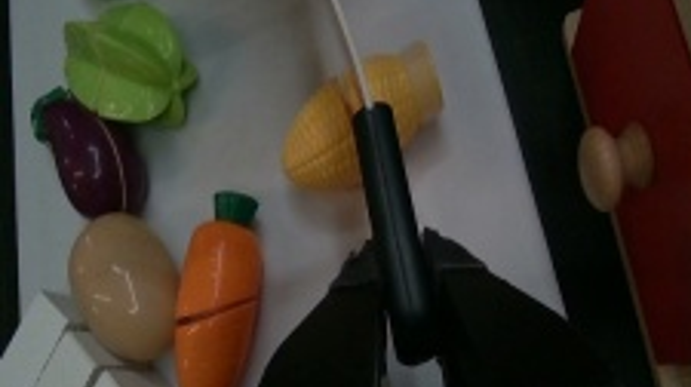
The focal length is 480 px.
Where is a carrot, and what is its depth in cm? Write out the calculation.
Position in the image: (219, 290)
Edges: (176, 304), (255, 317)
Size in pixels = √((255 - 176)² + (317 - 304)²) = 80 px
Real size ≈ 3.4 cm
Distance from the camera = focal length · real size / size in pixels = 480 · 3.4 / 80 = 20.4 cm
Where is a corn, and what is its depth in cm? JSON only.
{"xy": [320, 152], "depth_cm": 20.6}
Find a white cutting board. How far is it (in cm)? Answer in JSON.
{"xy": [250, 10], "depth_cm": 26.8}
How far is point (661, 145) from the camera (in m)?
0.159
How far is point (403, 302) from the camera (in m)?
0.116
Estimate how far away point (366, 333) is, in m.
0.091
